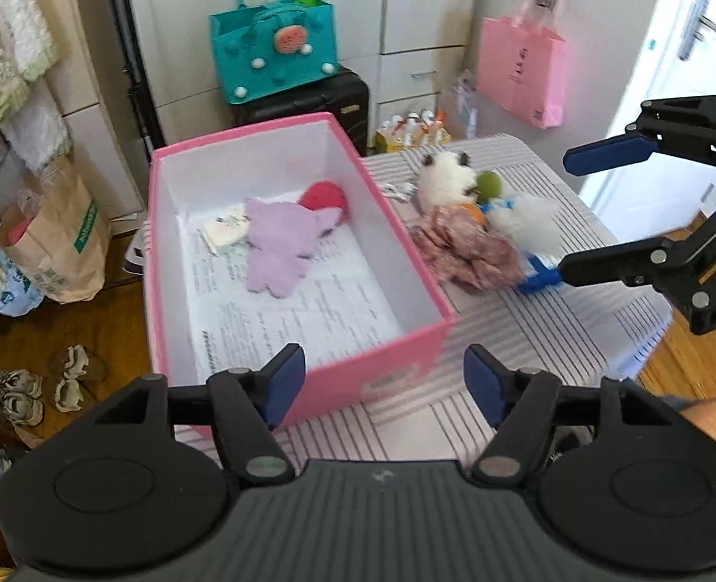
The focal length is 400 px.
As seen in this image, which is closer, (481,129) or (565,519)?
(565,519)

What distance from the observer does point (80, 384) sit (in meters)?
0.933

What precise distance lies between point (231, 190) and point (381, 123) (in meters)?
1.019

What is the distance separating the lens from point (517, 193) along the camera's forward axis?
50.9cm

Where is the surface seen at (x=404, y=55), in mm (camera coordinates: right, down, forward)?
(141, -756, 1115)

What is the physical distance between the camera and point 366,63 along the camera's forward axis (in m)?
1.090

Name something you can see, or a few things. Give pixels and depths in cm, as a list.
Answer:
- flat lilac plush toy (283, 246): 39.2 cm
- small pale packet (227, 232): 41.5 cm
- crumpled pinkish patterned fabric (466, 254): 37.9 cm
- striped cloth (511, 352): 37.0 cm
- pink box (405, 352): 27.0 cm

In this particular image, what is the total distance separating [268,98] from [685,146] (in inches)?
35.85

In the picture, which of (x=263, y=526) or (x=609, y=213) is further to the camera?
(x=609, y=213)

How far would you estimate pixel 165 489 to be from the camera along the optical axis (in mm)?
51

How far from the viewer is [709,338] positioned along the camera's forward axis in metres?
1.068

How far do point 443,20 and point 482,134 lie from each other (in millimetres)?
425

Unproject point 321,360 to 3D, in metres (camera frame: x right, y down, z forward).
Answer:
(-0.034, 0.063, 0.356)

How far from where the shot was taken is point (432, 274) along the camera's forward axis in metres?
0.402

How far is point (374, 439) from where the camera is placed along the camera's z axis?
32.1 centimetres

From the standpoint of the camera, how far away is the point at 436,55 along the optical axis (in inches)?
45.49

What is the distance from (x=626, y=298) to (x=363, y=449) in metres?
0.359

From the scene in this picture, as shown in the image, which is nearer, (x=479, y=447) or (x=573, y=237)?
(x=479, y=447)
